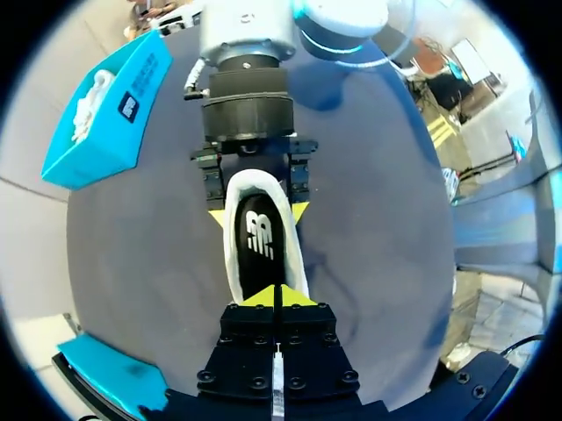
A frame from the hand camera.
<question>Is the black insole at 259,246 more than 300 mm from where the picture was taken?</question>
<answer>no</answer>
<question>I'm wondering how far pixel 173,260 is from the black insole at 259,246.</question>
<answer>153 mm</answer>
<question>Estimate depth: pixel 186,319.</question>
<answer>239 mm</answer>
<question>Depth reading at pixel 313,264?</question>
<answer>258 mm</answer>
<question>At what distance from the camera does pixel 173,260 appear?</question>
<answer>254 mm</answer>
